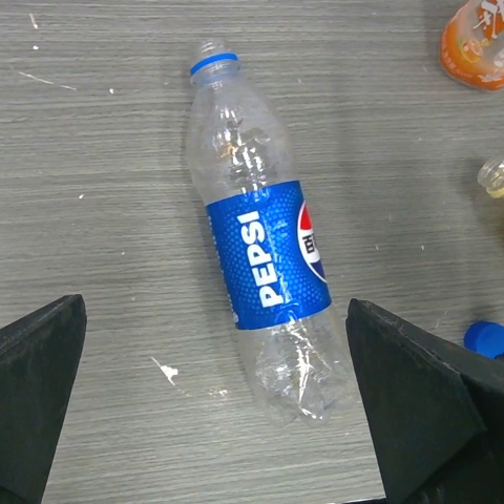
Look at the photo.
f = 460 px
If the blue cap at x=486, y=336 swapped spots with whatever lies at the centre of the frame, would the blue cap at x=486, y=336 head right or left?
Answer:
left
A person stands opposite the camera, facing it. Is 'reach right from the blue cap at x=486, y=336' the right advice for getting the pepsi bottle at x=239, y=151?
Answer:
yes
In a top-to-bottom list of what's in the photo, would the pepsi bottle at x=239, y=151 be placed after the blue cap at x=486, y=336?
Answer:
no
